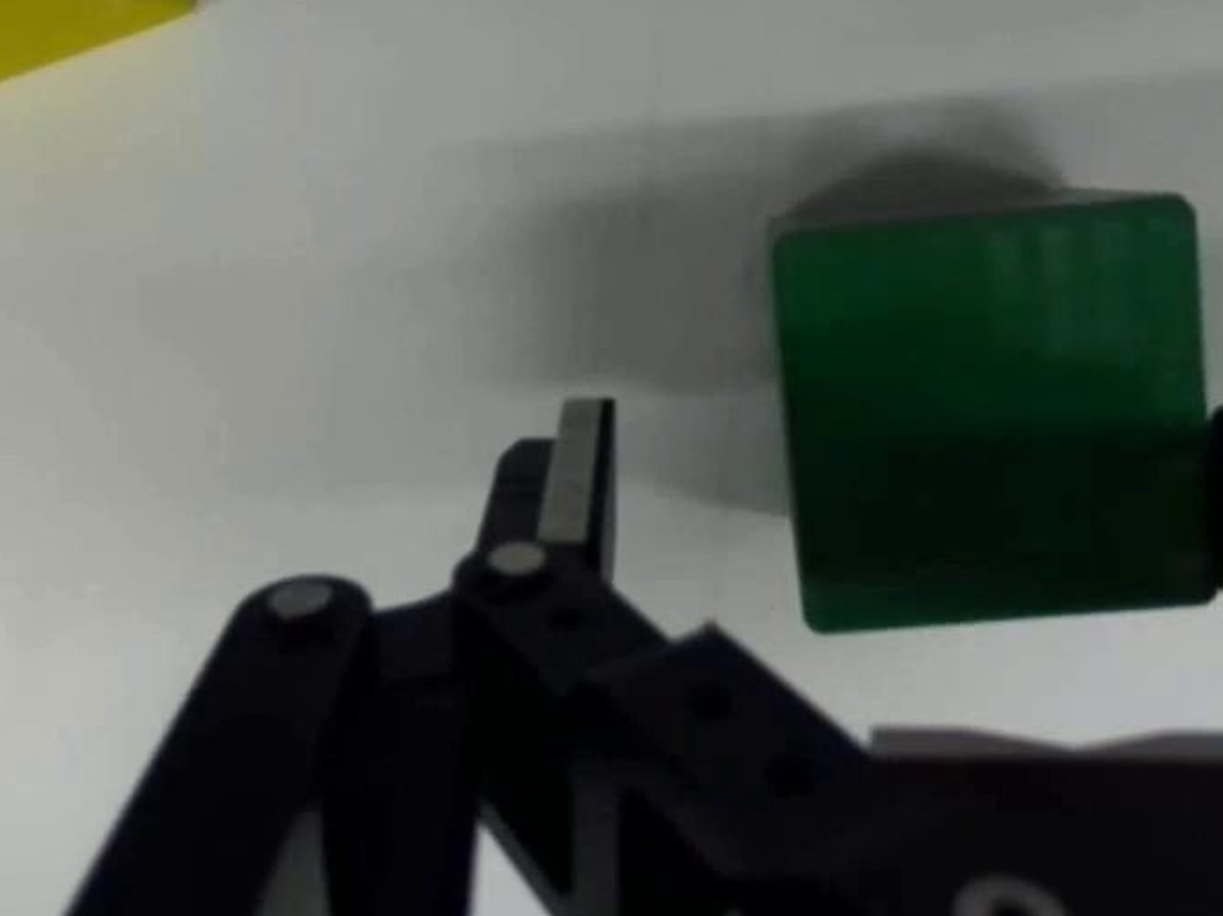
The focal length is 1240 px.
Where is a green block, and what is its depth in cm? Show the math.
Location: (995, 392)
Edges: (787, 427), (1203, 393)
Span in the image = sqrt((1203 - 787)**2 + (427 - 393)**2) = 417 px
Actual span ~ 4.9 cm
Distance = focal length * actual span / span in the image = 1240 * 4.9 / 417 = 14.6 cm
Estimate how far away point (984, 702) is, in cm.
20.4
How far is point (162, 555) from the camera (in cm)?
20.9
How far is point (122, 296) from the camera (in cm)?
20.5
